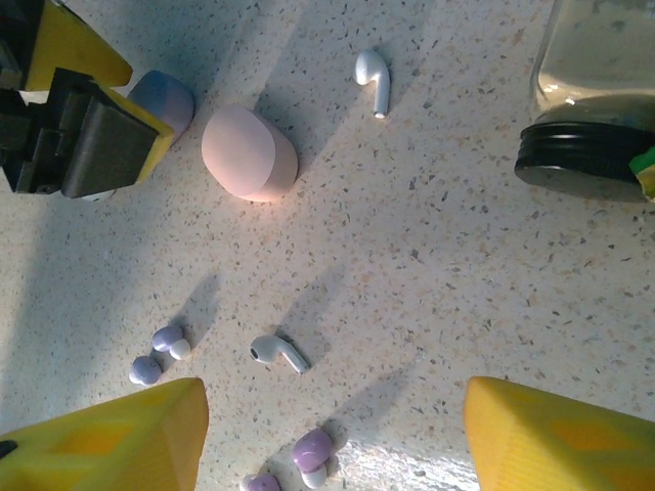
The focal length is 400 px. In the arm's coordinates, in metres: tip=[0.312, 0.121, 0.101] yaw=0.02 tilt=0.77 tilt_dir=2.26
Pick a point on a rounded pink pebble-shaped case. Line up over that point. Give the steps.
Rounded pink pebble-shaped case: pixel (248, 151)
Where the gripper would land: (445, 351)
Error right in the image ≈ -0.088 m
Error up in the image ≈ 0.098 m
Image right, in the arm's axes = (cos(yaw), sin(yaw)) = (cos(0.02), sin(0.02)) = (1.000, 0.020)
Image up, in the arm's axes = (-sin(yaw), cos(yaw)) = (-0.020, 1.000)
Move = error right · image right + error up · image up = -0.088 · (1.000, 0.020) + 0.098 · (-0.020, 1.000) = (-0.090, 0.096) m
New position = tip + move = (0.312, 0.121) + (-0.090, 0.096) = (0.222, 0.217) m
Distance to move = √((-0.090)² + 0.096²) = 0.132 m
Lined up before the move (within 0.02 m)? 0.132 ≥ 0.02, so no
